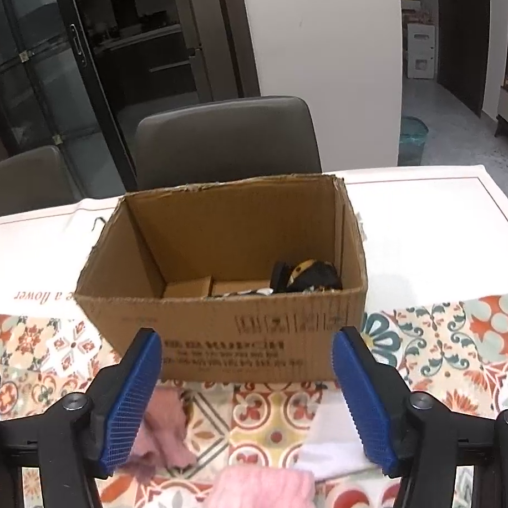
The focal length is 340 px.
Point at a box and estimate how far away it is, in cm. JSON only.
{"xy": [181, 240], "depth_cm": 38.8}
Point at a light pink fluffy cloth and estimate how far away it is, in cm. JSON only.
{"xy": [248, 496], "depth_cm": 20.5}
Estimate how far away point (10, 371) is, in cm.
37.5
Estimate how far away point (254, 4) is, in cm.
101.8
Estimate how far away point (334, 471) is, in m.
0.247
